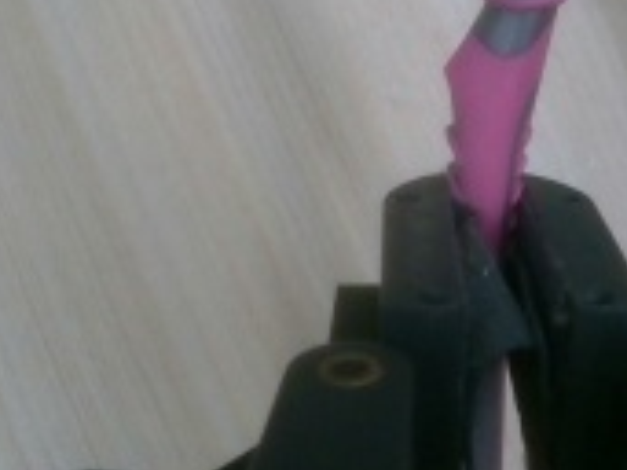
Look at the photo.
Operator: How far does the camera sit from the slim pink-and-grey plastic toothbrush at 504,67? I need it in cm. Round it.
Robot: 9 cm
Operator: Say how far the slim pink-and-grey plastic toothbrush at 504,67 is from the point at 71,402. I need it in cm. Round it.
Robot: 13 cm
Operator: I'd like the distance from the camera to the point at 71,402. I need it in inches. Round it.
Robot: 7 in
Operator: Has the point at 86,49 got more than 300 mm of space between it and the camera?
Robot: No
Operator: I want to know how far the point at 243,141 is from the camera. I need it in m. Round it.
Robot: 0.18 m
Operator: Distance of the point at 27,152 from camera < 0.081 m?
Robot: No
